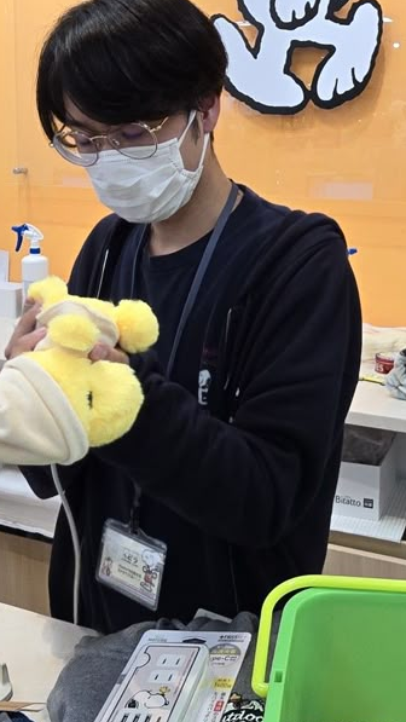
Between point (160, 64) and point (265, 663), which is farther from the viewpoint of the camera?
point (160, 64)

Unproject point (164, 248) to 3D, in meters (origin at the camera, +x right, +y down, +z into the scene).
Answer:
(-0.05, -0.15, 1.11)

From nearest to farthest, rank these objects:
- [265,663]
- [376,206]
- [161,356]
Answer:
[265,663] → [161,356] → [376,206]

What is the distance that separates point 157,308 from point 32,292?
0.87ft

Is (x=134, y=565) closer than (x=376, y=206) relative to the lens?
Yes

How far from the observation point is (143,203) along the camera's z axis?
1.06 metres

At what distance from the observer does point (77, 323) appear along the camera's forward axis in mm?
708

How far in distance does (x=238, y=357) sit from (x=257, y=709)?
0.38m

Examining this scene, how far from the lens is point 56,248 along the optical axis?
2536 millimetres

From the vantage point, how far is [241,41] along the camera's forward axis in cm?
207

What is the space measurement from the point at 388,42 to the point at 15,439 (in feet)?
5.13

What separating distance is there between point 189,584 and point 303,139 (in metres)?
1.32

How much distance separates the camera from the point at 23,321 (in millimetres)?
821

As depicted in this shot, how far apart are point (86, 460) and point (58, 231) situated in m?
1.52

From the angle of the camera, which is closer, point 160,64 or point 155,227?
point 160,64

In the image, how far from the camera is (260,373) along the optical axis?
951 mm

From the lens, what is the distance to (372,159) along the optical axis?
1988 mm

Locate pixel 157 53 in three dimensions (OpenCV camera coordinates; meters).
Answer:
(-0.05, -0.35, 0.92)

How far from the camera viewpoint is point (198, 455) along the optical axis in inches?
32.1

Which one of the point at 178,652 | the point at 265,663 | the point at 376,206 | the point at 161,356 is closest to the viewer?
the point at 265,663

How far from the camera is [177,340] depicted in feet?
3.41

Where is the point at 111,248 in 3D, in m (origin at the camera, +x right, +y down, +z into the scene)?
(-0.13, -0.16, 1.20)

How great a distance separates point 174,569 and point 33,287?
1.38 feet
